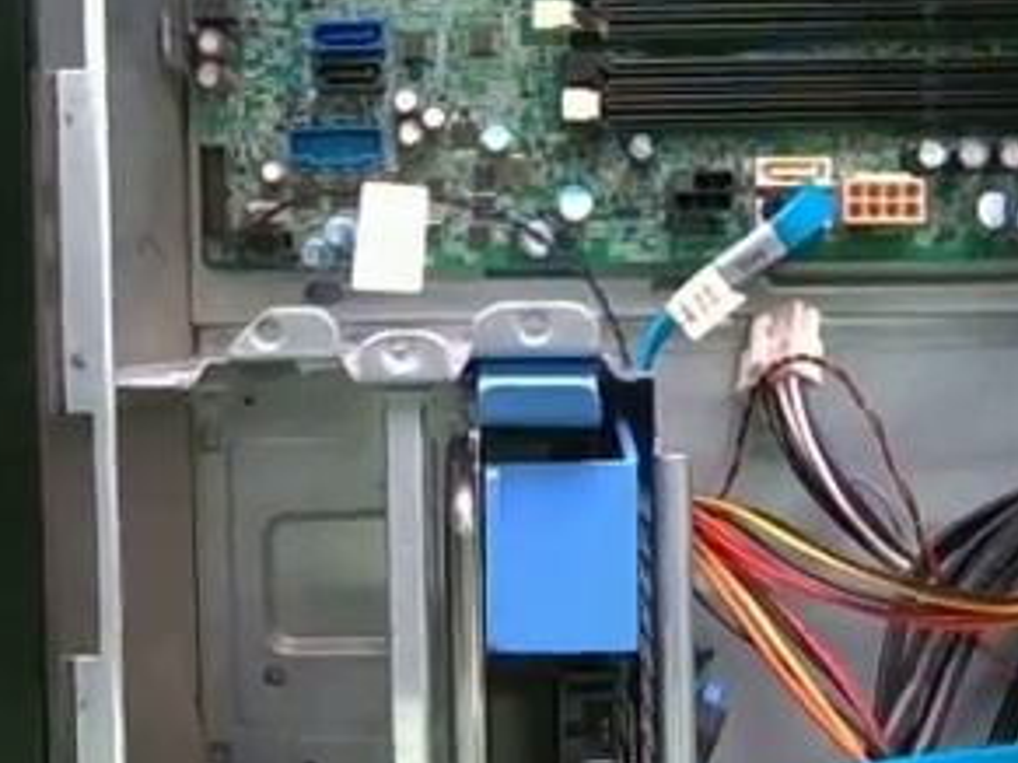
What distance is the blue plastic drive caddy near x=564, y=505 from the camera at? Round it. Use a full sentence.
In this image, the depth of the blue plastic drive caddy near x=564, y=505 is roughly 7 inches.
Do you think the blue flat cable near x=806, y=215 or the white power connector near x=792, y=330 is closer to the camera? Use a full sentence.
Of the blue flat cable near x=806, y=215 and the white power connector near x=792, y=330, the shallower in depth is the blue flat cable.
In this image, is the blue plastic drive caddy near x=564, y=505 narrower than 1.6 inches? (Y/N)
Y.
